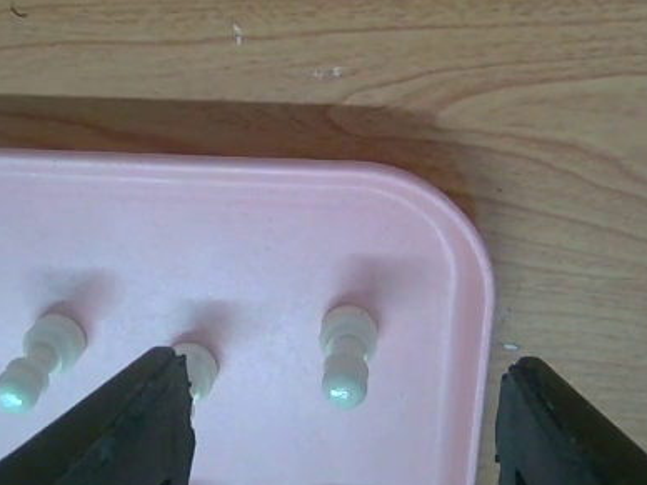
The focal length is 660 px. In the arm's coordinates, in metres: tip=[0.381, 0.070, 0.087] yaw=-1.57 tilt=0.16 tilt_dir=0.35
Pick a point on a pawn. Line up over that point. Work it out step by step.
Pawn: at (54, 342)
Where the gripper would land: (368, 209)
Error right in the image ≈ -0.083 m
Error up in the image ≈ -0.038 m
Image right, in the arm's axes = (cos(yaw), sin(yaw)) = (cos(-1.57), sin(-1.57)) = (0.001, -1.000)
Image up, in the arm's axes = (-sin(yaw), cos(yaw)) = (1.000, 0.001)
Move = error right × image right + error up × image up = -0.083 × (0.001, -1.000) + (-0.038) × (1.000, 0.001) = (-0.038, 0.083) m
Goal = tip + move = (0.381, 0.070) + (-0.038, 0.083) = (0.343, 0.153) m
Length of the move = √((-0.038)² + 0.083²) = 0.091 m
Lined up before moving (within 0.02 m)? 0.091 ≥ 0.02, so no
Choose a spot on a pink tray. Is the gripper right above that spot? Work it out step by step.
Pink tray: at (232, 255)
Where the gripper would land: (368, 209)
Error right in the image ≈ -0.036 m
Error up in the image ≈ -0.015 m
Image right, in the arm's axes = (cos(yaw), sin(yaw)) = (cos(-1.57), sin(-1.57)) = (0.001, -1.000)
Image up, in the arm's axes = (-sin(yaw), cos(yaw)) = (1.000, 0.001)
Move = error right × image right + error up × image up = -0.036 × (0.001, -1.000) + (-0.015) × (1.000, 0.001) = (-0.015, 0.036) m
Goal = tip + move = (0.381, 0.070) + (-0.015, 0.036) = (0.366, 0.106) m
Length of the move = √((-0.015)² + 0.036²) = 0.039 m
Lined up (within 0.02 m)? 0.039 ≥ 0.02, so no
